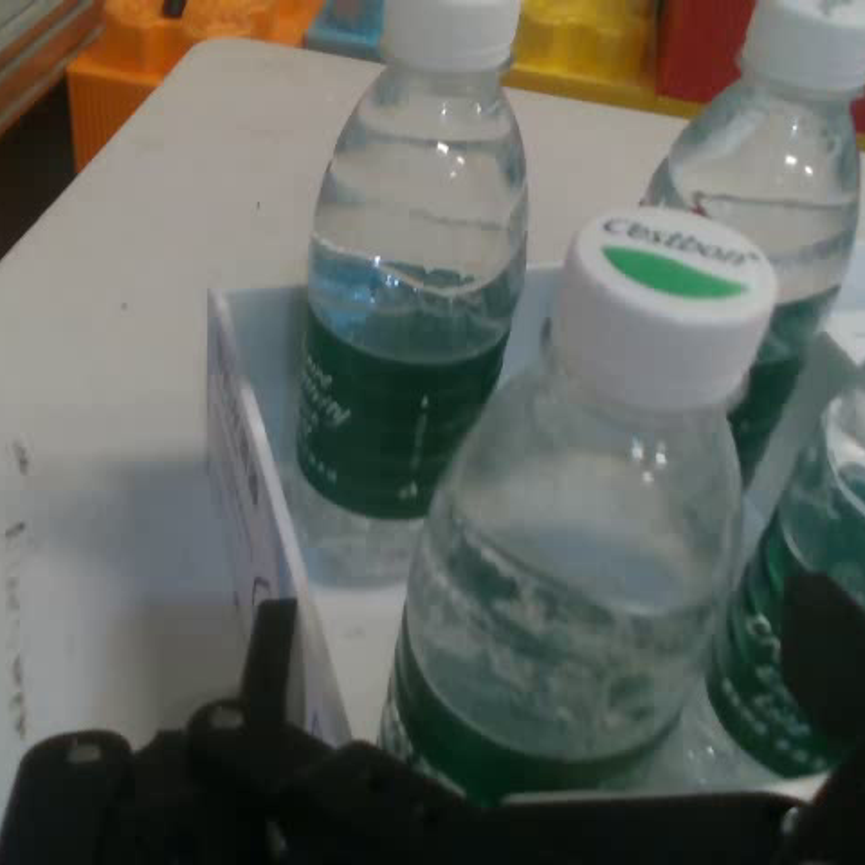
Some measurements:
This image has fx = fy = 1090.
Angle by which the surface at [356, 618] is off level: 0°
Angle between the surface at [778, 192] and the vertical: 23°
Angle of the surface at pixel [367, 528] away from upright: 9°
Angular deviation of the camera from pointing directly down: 50°
